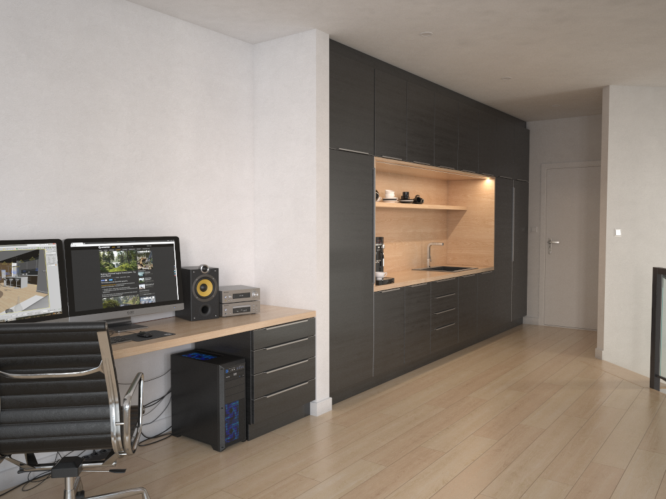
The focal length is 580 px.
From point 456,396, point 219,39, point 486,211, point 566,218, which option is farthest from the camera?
point 566,218

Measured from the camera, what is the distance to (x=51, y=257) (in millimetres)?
3019

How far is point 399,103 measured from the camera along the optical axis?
4896mm

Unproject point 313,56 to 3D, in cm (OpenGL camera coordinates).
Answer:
(-13, 133, -398)

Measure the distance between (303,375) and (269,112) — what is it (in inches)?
75.4

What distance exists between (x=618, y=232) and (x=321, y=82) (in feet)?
11.4

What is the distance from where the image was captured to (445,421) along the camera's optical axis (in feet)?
13.0

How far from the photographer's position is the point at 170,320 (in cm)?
365

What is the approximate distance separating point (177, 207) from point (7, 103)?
1173mm

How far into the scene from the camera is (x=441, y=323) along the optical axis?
18.6 feet

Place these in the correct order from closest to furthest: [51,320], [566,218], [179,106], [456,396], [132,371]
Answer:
1. [51,320]
2. [132,371]
3. [179,106]
4. [456,396]
5. [566,218]

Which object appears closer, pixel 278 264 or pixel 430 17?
pixel 430 17

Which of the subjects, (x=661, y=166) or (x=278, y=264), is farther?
(x=661, y=166)

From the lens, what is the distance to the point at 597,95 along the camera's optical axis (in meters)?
6.04

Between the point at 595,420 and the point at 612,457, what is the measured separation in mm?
654

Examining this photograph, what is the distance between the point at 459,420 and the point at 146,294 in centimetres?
226

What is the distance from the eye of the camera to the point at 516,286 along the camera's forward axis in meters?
7.38

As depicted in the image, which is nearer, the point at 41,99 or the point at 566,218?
the point at 41,99

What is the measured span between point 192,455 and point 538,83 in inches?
177

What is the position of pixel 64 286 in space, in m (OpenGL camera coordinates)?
(-1.43, -0.20, -3.07)

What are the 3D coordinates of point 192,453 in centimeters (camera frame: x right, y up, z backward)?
(-83, -121, -342)

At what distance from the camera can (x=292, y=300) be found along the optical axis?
13.7 ft

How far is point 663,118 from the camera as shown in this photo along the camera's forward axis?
18.7 feet
